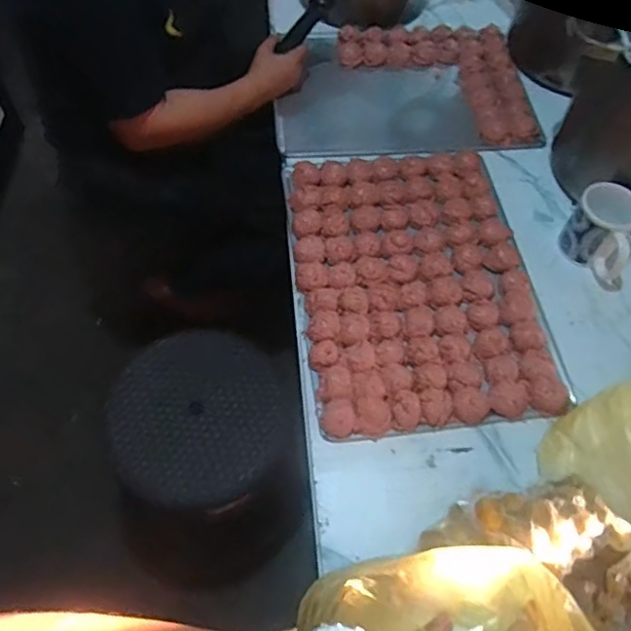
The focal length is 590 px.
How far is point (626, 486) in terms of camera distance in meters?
0.592

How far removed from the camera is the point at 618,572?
1.734 feet

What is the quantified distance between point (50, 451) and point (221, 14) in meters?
1.099

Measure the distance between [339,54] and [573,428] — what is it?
755 mm

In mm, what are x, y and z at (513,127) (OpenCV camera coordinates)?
(331, -315, 976)

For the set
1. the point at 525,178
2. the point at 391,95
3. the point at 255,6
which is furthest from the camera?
the point at 255,6

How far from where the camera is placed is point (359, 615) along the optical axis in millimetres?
434

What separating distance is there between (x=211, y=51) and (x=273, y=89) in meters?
0.518

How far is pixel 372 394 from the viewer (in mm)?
709

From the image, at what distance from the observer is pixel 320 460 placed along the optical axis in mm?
697

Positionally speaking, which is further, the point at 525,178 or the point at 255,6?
the point at 255,6

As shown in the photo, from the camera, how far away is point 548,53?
1.025 m

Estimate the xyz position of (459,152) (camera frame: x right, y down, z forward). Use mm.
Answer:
(236, -268, 961)

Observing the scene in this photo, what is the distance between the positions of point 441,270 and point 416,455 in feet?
0.871

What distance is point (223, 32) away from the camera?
1.392 m

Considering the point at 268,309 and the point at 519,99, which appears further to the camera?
the point at 268,309

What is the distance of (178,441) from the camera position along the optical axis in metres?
0.946

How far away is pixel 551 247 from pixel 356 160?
329 mm

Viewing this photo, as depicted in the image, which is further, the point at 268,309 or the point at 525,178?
the point at 268,309

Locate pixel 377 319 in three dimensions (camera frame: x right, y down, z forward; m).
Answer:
(0.081, 0.006, 0.770)

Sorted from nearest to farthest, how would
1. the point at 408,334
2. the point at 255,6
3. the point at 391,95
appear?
the point at 408,334 < the point at 391,95 < the point at 255,6

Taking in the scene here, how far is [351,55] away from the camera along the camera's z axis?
3.452 feet

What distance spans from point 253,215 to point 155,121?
503 mm
